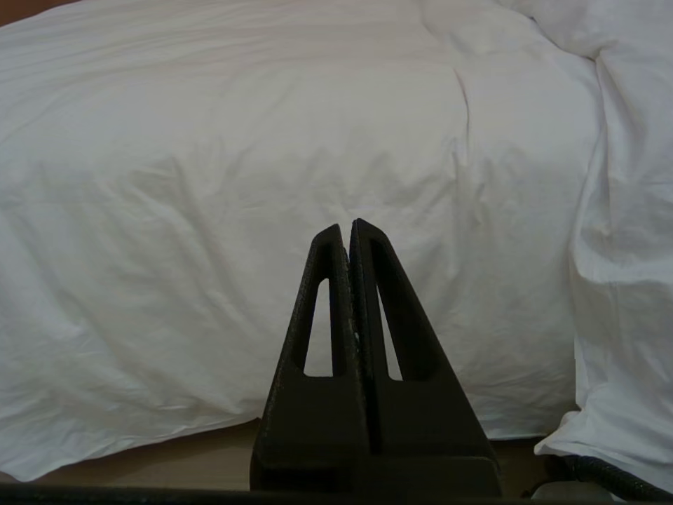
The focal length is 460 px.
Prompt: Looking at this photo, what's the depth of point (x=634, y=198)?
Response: roughly 490 millimeters

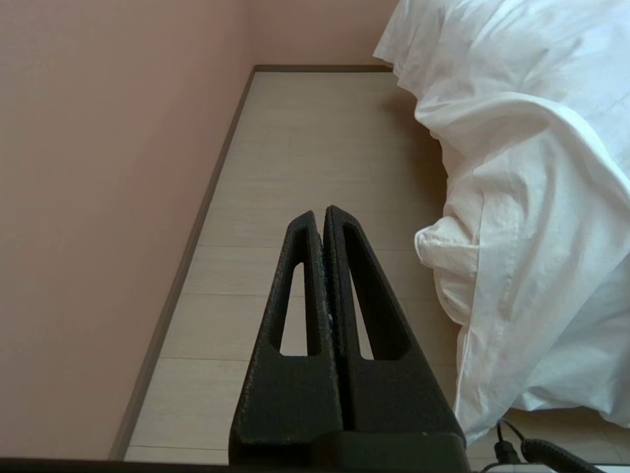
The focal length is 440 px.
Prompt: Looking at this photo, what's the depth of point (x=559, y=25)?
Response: roughly 799 millimeters

